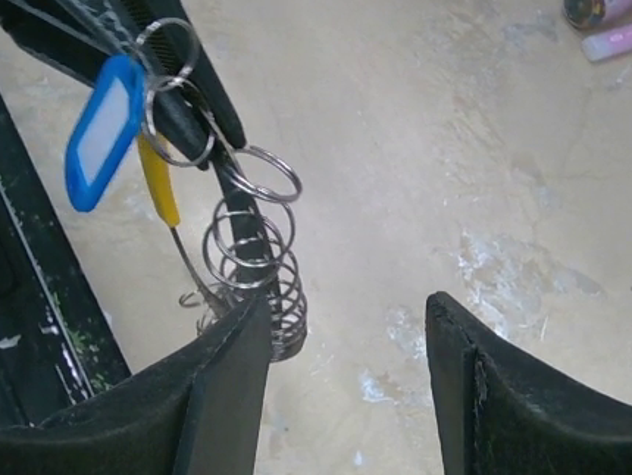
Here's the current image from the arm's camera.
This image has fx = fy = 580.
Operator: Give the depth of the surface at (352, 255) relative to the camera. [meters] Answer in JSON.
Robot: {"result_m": 0.447}
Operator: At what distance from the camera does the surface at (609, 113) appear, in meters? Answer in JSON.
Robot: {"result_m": 0.499}
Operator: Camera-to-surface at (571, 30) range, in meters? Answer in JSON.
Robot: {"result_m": 0.529}
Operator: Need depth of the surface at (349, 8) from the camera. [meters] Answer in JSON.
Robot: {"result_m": 0.527}
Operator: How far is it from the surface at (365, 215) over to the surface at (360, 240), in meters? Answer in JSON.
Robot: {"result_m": 0.021}
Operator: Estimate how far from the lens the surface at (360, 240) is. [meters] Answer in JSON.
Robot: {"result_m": 0.452}
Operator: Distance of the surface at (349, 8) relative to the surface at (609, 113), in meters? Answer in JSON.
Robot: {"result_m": 0.253}
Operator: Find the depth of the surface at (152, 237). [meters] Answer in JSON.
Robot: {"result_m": 0.447}
